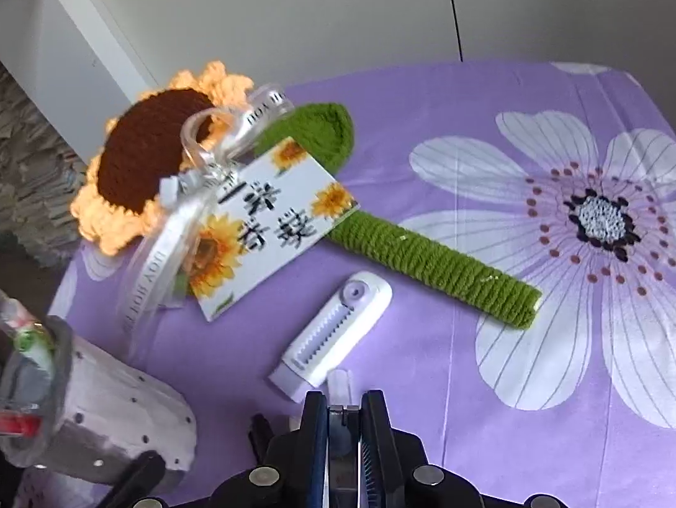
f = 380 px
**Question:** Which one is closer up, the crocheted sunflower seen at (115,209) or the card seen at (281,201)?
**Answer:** the card

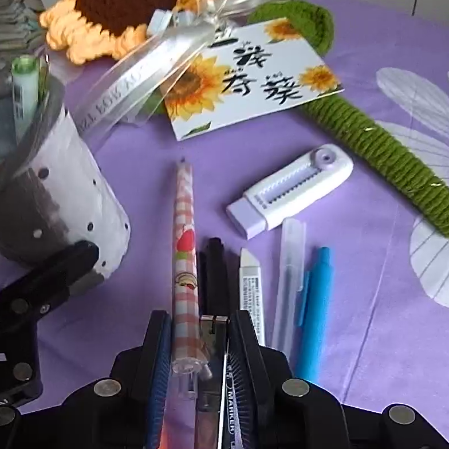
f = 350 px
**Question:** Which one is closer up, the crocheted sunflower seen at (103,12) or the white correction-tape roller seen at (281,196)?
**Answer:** the white correction-tape roller

